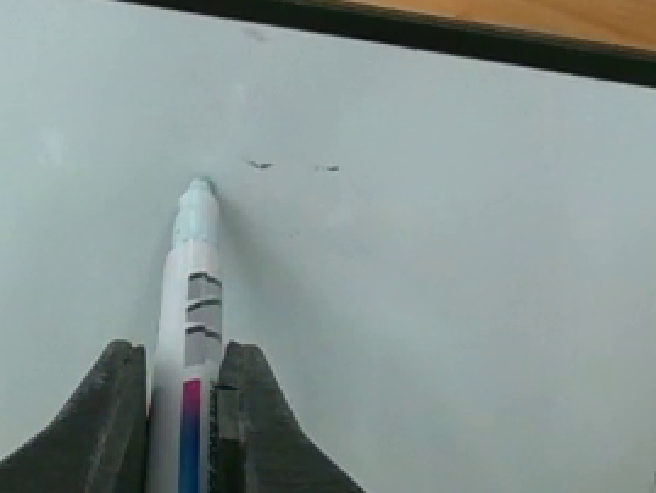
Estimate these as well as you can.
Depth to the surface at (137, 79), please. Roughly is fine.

197 mm

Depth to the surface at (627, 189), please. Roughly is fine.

198 mm

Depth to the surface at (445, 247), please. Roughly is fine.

205 mm

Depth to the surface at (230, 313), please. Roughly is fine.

213 mm

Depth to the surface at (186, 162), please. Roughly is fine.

202 mm

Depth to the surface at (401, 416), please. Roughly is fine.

219 mm

